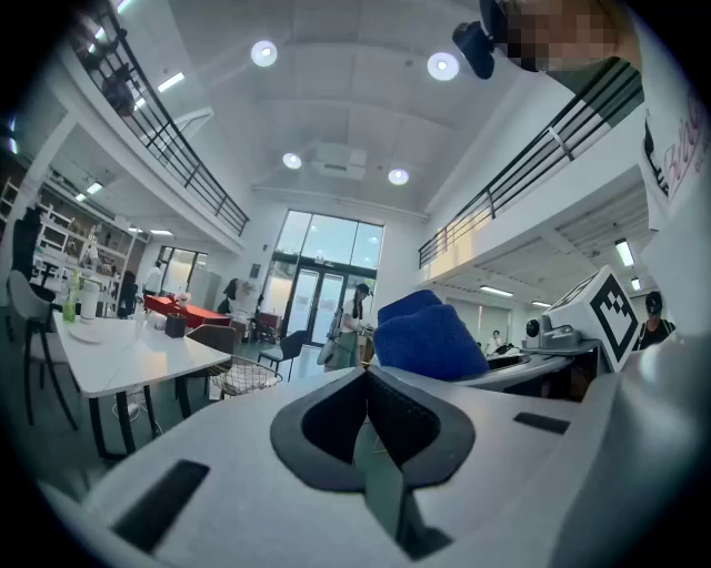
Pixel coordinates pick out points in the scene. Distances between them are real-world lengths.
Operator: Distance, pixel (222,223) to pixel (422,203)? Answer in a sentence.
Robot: A straight line from pixel (222,223) to pixel (422,203) would be 6.10 m long.
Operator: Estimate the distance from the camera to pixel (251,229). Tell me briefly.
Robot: Pixel (251,229) is at a depth of 5.01 m.
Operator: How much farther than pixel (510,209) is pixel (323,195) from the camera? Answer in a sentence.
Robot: Subtracting the depth of pixel (510,209) from that of pixel (323,195) gives 3.25 m.
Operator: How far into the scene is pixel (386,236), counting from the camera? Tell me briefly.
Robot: Along the camera's viewing axis, pixel (386,236) is 5.54 m out.
